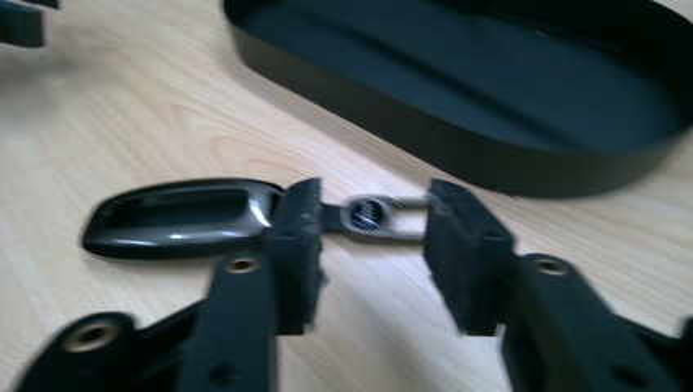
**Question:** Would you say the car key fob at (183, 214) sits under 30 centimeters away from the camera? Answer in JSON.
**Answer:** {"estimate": true}

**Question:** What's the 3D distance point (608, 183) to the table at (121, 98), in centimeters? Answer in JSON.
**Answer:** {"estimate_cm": 27.6}

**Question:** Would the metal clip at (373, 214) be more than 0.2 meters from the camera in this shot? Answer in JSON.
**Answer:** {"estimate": false}

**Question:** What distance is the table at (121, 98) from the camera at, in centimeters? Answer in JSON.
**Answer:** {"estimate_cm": 22.9}

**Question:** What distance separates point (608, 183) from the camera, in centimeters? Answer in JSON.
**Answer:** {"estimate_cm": 15.0}

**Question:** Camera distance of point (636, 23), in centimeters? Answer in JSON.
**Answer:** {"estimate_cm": 20.0}

